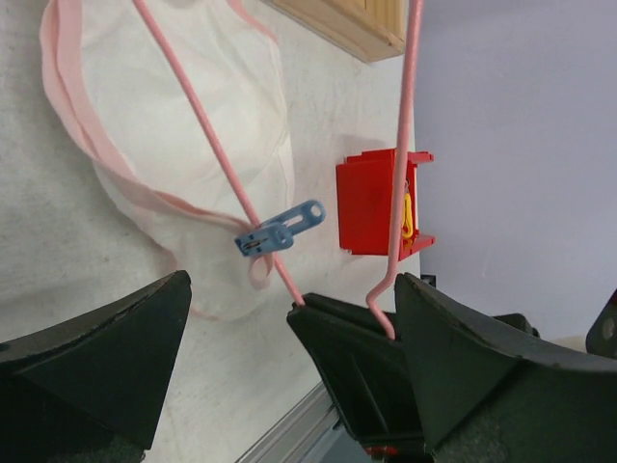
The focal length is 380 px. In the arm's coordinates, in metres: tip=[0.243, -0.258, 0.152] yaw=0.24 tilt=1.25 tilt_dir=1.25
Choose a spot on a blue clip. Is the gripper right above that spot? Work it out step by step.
Blue clip: pixel (273, 236)
Spot straight below the gripper: (107, 268)
Error right in the image ≈ 0.018 m
Error up in the image ≈ 0.017 m
Image right, in the arm's axes = (cos(yaw), sin(yaw)) = (cos(0.24), sin(0.24)) = (0.971, 0.238)
Image up, in the arm's axes = (-sin(yaw), cos(yaw)) = (-0.238, 0.971)
Move = error right · image right + error up · image up = 0.018 · (0.971, 0.238) + 0.017 · (-0.238, 0.971) = (0.013, 0.021) m
New position = tip + move = (0.243, -0.258) + (0.013, 0.021) = (0.256, -0.237) m
Distance to move = √(0.013² + 0.021²) = 0.025 m
Lined up (within 0.02 m)? 0.025 ≥ 0.02, so no
